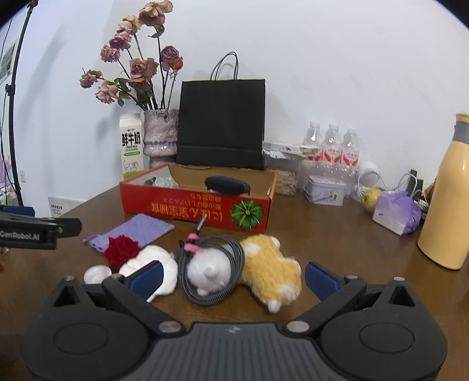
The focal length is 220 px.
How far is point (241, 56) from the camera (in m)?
0.583
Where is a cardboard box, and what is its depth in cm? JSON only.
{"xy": [189, 201], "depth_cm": 41.0}
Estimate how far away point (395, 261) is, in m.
0.320
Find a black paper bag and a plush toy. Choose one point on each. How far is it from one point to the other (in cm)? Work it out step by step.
Black paper bag: pixel (222, 115), depth: about 56.8 cm
Plush toy: pixel (272, 277), depth: about 22.2 cm
Gap in the image plane: about 34.5 cm
Depth gap = 56.8 - 22.2 = 34.6 cm
Straight-line distance = sqrt(gap in the image plane^2 + depth gap^2) = sqrt(34.5^2 + 34.6^2) = 48.9 cm
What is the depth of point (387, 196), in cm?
43.9
